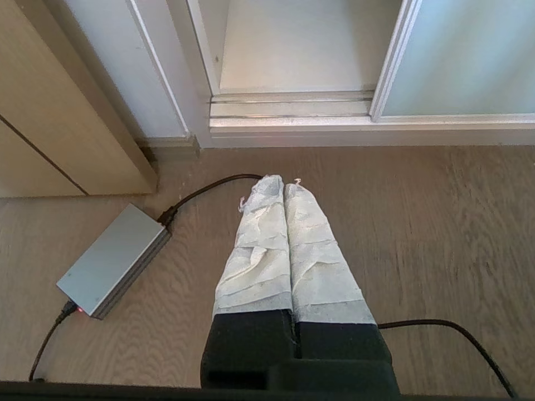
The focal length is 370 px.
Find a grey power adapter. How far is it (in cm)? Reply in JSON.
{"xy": [107, 268], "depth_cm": 68.4}
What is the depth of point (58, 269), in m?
0.757
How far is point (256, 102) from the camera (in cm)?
81.9
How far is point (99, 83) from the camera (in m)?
0.628
